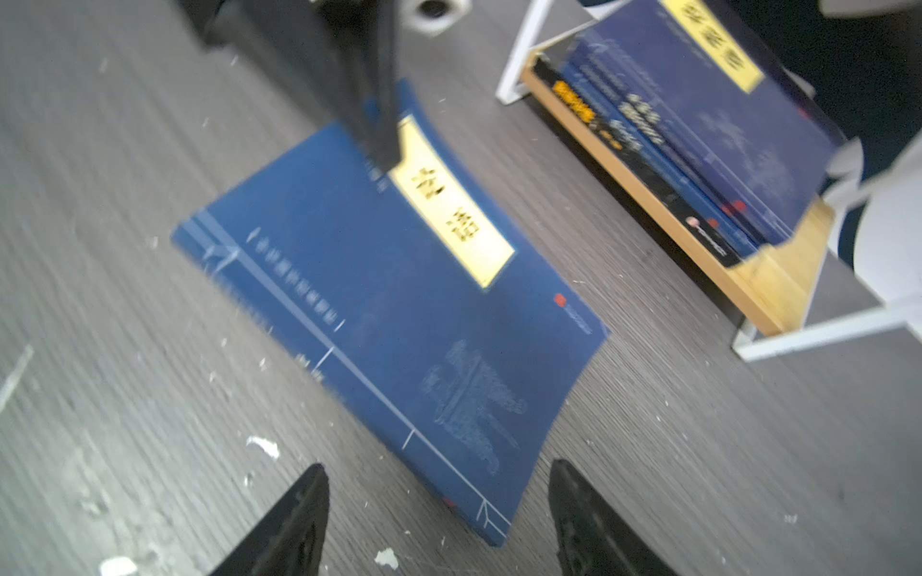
the navy book at <389, 272> gripper-relative location: 2.2 centimeters to the left, 2.6 centimeters up, 7.8 centimeters forward
the yellow label at <430, 188> offset from gripper (L/R): 0.3 centimeters to the left
forward gap from fingertips along the tool axis to the yellow label at <430, 188>: 11.7 centimeters
